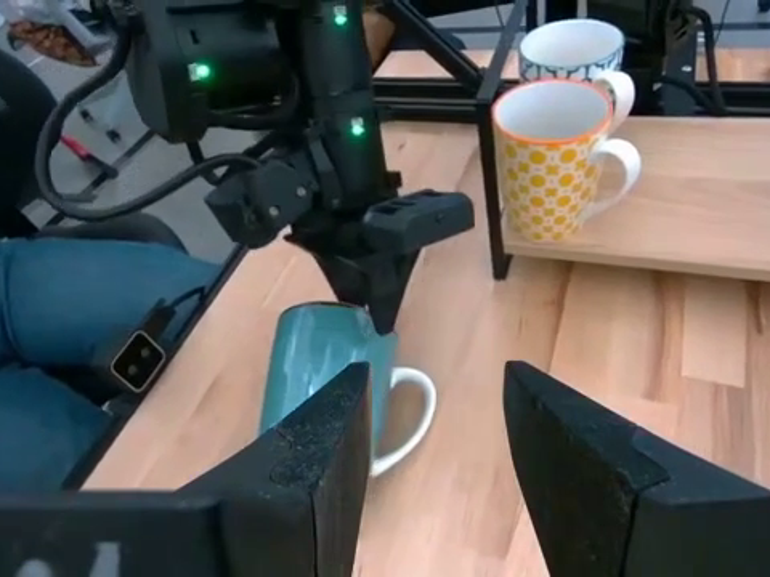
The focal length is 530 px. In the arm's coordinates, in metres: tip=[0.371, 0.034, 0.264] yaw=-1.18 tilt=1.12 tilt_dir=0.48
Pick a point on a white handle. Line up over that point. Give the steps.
White handle: at (408, 422)
Where the gripper would land: below the image
Gap right in the image ≈ -0.046 m
Gap up in the image ≈ 0.142 m
Image right, in the arm's axes = (cos(yaw), sin(yaw)) = (cos(-1.18), sin(-1.18)) = (0.381, -0.925)
Image up, in the arm's axes = (-sin(yaw), cos(yaw)) = (0.925, 0.381)
Move = gap right * image right + gap up * image up = -0.046 * (0.381, -0.925) + 0.142 * (0.925, 0.381) = (0.114, 0.097) m
Goal = tip + move = (0.371, 0.034) + (0.114, 0.097) = (0.485, 0.131) m
Distance to move = sqrt(0.114^2 + 0.097^2) = 0.150 m
Lined up before moving (within 0.02 m)? 0.150 >= 0.02, so no
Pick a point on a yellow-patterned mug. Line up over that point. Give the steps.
Yellow-patterned mug: at (552, 153)
Where the gripper would land: below the image
Gap right in the image ≈ 0.077 m
Gap up in the image ≈ 0.250 m
Image right, in the arm's axes = (cos(yaw), sin(yaw)) = (cos(-1.18), sin(-1.18)) = (0.381, -0.925)
Image up, in the arm's axes = (-sin(yaw), cos(yaw)) = (0.925, 0.381)
Move = gap right * image right + gap up * image up = 0.077 * (0.381, -0.925) + 0.250 * (0.925, 0.381) = (0.261, 0.024) m
Goal = tip + move = (0.371, 0.034) + (0.261, 0.024) = (0.632, 0.058) m
Distance to move = sqrt(0.261^2 + 0.024^2) = 0.262 m
Lined up before moving (within 0.02 m)? 0.262 >= 0.02, so no
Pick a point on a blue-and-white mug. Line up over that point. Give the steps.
Blue-and-white mug: at (567, 48)
Where the gripper would land: below the image
Gap right in the image ≈ 0.113 m
Gap up in the image ≈ 0.375 m
Image right, in the arm's axes = (cos(yaw), sin(yaw)) = (cos(-1.18), sin(-1.18)) = (0.381, -0.925)
Image up, in the arm's axes = (-sin(yaw), cos(yaw)) = (0.925, 0.381)
Move = gap right * image right + gap up * image up = 0.113 * (0.381, -0.925) + 0.375 * (0.925, 0.381) = (0.390, 0.038) m
Goal = tip + move = (0.371, 0.034) + (0.390, 0.038) = (0.761, 0.072) m
Distance to move = sqrt(0.390^2 + 0.038^2) = 0.392 m
Lined up before moving (within 0.02 m)? 0.392 >= 0.02, so no
